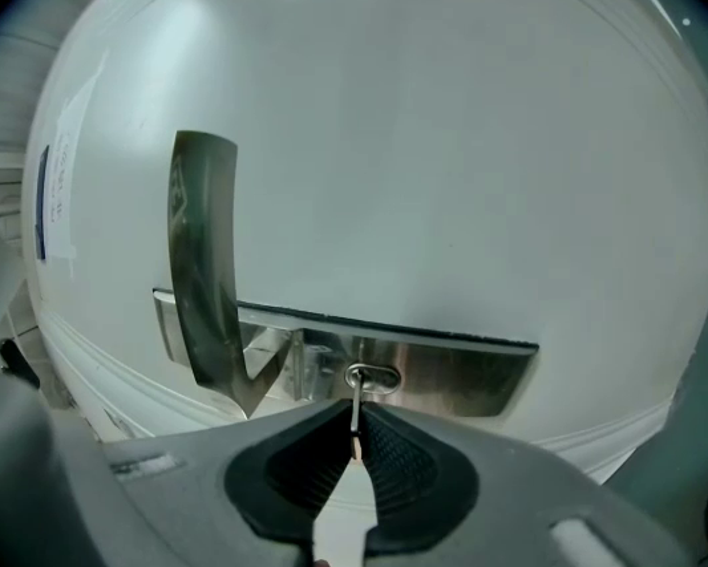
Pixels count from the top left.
(1) Pick the farther one: the thin key or the spot at column 335, row 310. Answer in a sentence.
Solution: My answer is the spot at column 335, row 310.
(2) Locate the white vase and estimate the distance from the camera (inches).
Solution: The camera can't see the white vase from here.
(3) Distance of the spot at column 510, row 209 from the lens? Tell me briefly.
Solution: Approximately 3.7in.
(4) Next: the spot at column 332, row 260 or the lever @ column 205, row 252, which is closer to the camera? Answer in a sentence.
Solution: It looks like the lever @ column 205, row 252 is nearer.
